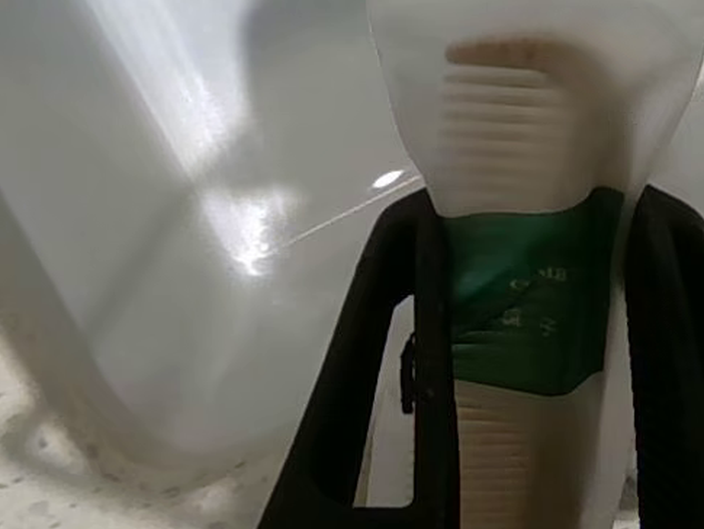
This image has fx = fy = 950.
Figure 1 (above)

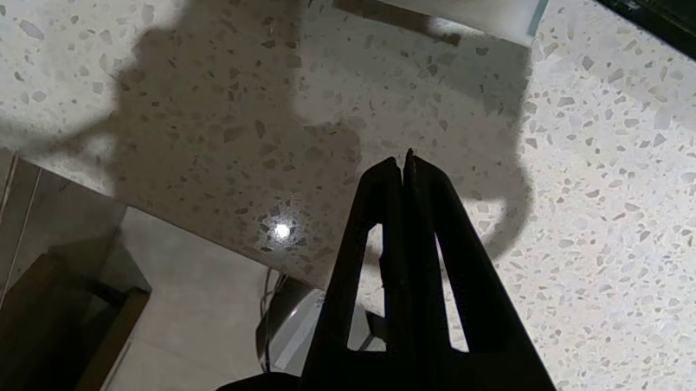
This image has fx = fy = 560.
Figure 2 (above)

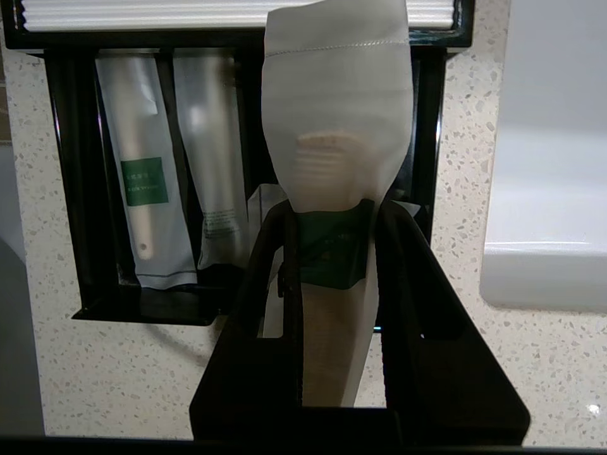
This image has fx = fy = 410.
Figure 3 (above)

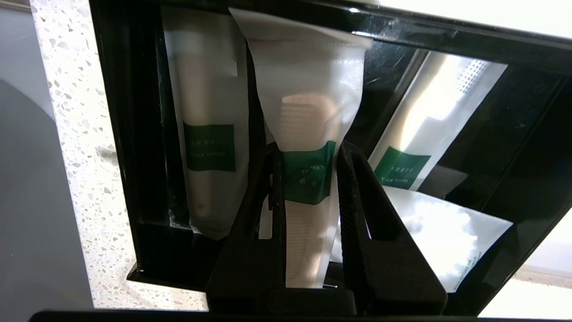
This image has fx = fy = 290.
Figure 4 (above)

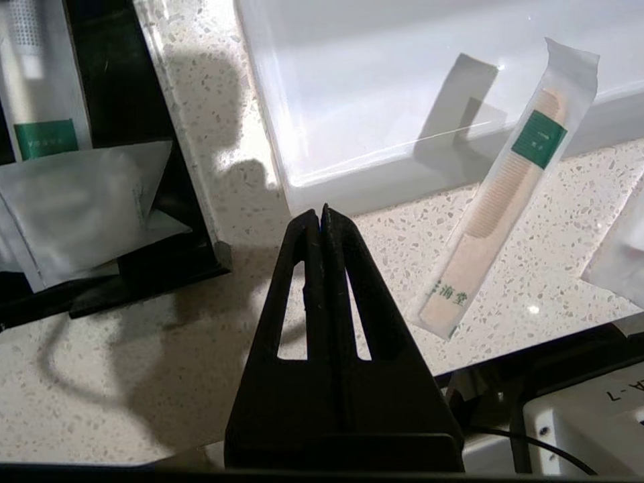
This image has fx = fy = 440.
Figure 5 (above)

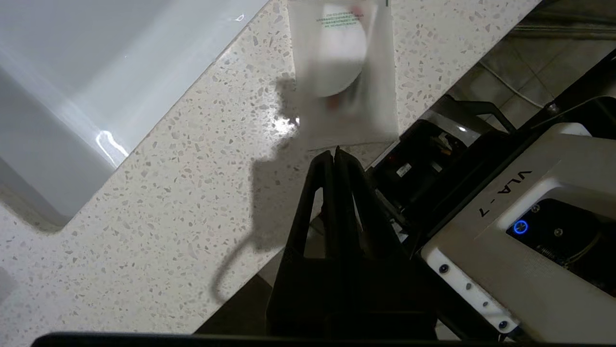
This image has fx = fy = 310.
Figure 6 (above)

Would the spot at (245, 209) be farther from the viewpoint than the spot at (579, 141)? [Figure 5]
no
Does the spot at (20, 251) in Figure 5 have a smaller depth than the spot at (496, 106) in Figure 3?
yes
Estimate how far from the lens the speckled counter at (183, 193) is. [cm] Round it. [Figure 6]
23
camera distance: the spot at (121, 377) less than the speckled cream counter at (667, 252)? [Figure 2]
no
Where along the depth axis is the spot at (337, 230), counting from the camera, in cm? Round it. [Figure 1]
33
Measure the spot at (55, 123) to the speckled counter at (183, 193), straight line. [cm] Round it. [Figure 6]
21
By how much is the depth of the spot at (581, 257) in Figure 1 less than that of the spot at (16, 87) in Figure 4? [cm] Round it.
29
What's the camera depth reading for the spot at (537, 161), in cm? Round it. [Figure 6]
29
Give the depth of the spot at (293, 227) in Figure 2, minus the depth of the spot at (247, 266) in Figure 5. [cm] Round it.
-7
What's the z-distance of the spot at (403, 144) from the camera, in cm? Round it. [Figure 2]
18
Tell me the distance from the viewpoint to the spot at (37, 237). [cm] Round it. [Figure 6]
23
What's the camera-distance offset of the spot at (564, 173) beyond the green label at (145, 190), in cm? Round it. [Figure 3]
13
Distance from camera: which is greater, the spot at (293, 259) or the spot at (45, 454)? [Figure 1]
spot at (293, 259)
